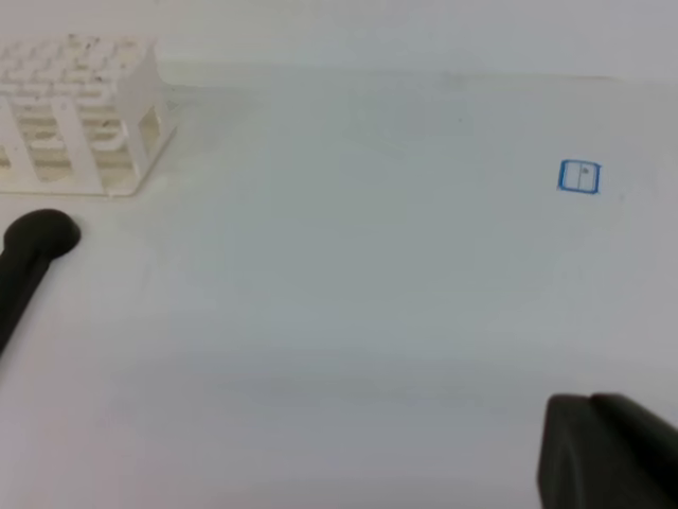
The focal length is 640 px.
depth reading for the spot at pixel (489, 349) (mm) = 300
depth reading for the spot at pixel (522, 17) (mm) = 494
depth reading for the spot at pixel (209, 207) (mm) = 382
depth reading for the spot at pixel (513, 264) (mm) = 343
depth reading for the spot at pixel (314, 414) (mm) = 274
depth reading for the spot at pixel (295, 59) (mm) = 531
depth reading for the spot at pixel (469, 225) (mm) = 368
